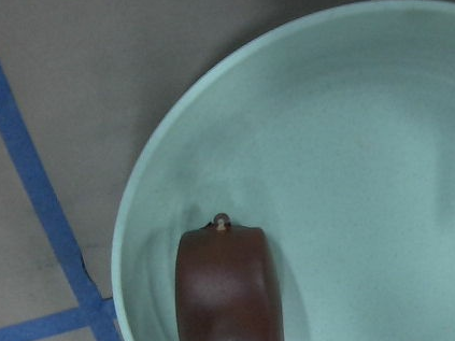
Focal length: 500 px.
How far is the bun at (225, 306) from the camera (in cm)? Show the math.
Actual size ≈ 3.6 cm
Edge pixels: (177, 311), (279, 302)
Size in the image = √((279 - 177)² + (311 - 302)²) = 102 px
Depth = focal length · actual size / size in the image = 500 · 3.6 / 102 = 17.6 cm
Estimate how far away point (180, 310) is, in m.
0.172
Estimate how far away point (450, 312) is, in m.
0.220
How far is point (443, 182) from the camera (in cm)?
19.8
